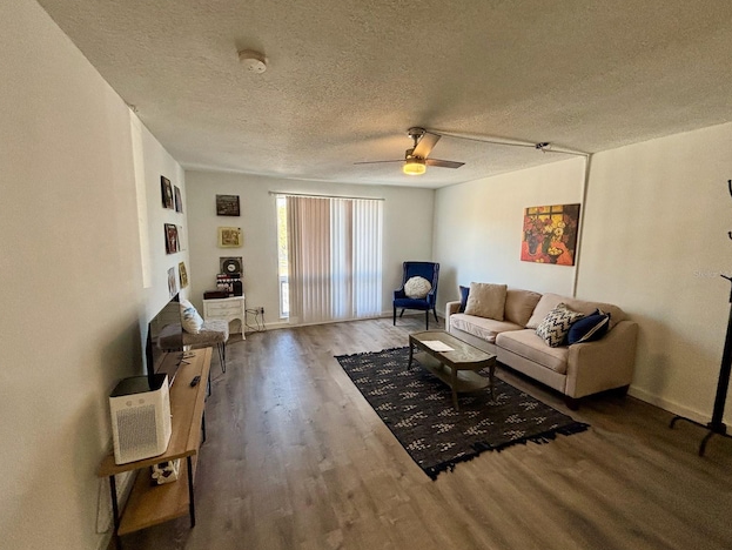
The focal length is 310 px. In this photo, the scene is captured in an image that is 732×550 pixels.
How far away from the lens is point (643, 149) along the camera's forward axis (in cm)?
289

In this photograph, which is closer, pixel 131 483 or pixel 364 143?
pixel 131 483

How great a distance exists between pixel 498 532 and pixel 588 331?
1905 mm

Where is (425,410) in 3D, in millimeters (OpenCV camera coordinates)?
(518, 1181, 2700)

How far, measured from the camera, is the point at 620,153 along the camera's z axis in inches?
120

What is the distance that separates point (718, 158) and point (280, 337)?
487 centimetres

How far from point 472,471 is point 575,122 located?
2626mm

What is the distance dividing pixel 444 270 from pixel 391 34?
464 cm

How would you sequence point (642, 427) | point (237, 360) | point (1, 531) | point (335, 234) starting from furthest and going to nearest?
point (335, 234) > point (237, 360) > point (642, 427) > point (1, 531)

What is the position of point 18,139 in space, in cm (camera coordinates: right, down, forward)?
(-115, -45, 100)

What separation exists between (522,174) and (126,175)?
4.24 meters

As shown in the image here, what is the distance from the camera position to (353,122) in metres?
2.36

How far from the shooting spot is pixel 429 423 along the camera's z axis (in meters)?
2.52

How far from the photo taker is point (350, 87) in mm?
1796

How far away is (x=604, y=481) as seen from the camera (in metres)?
1.96

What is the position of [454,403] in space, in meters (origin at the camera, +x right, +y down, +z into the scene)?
(0.78, 1.14, 2.75)

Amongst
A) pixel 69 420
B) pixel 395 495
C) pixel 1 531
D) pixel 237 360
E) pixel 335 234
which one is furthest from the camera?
pixel 335 234

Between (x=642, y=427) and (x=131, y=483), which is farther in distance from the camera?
(x=642, y=427)

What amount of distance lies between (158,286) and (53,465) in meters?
1.73

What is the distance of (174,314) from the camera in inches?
89.1

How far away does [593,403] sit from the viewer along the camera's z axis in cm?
288

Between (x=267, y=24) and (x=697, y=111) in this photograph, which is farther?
(x=697, y=111)

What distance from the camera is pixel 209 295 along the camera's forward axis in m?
4.24
